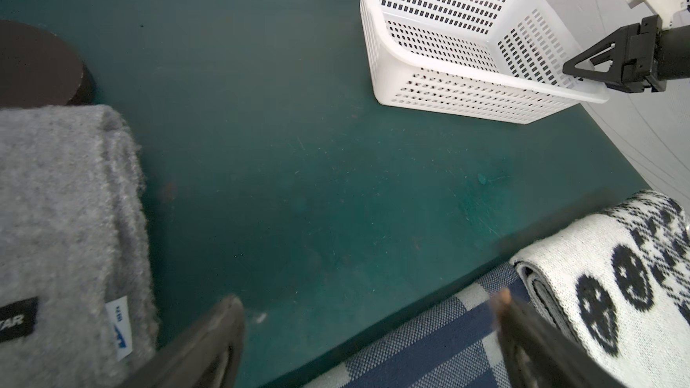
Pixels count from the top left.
Q1. What's the straight-line gap from fingertip to the white rectangular perforated plastic basket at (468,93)?
A) 11.6 inches
B) 48.4 inches
C) 18.7 inches
D) 30.0 inches
A1. A) 11.6 inches

